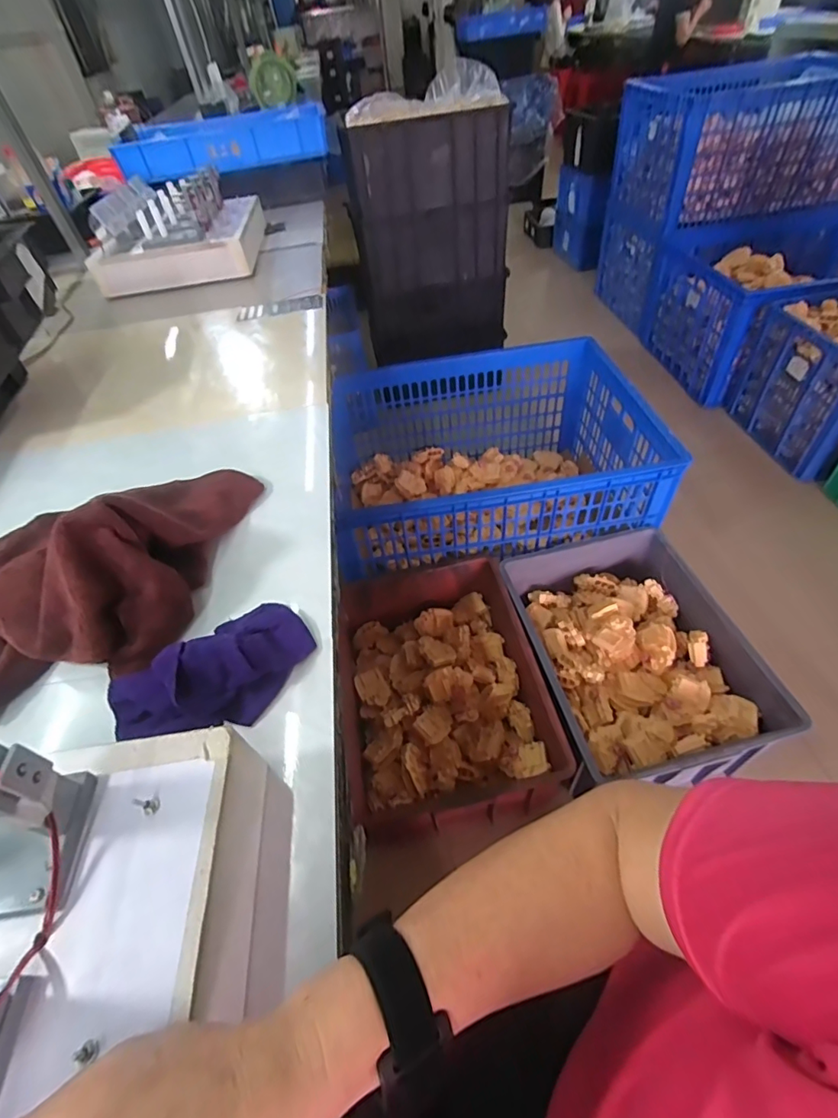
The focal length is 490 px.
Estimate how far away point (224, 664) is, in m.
0.376
